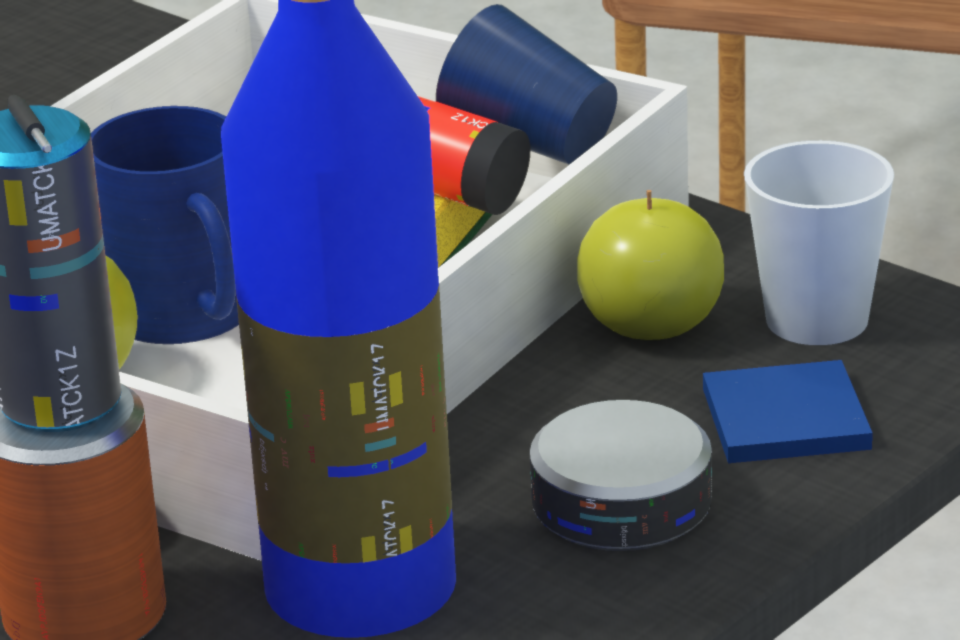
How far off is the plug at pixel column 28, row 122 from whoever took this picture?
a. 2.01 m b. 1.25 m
b
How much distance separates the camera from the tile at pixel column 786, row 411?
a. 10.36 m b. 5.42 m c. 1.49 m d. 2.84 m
c
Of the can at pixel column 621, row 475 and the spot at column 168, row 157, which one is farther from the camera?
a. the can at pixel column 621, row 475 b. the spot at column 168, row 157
b
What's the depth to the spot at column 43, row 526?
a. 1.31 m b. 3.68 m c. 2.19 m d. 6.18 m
a
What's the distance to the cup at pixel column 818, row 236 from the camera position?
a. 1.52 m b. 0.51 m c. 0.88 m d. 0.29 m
a
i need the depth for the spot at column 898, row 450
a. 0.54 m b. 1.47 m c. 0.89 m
b
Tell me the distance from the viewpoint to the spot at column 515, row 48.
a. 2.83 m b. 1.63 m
b
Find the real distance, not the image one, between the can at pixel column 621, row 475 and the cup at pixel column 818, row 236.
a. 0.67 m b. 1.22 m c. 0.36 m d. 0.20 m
d
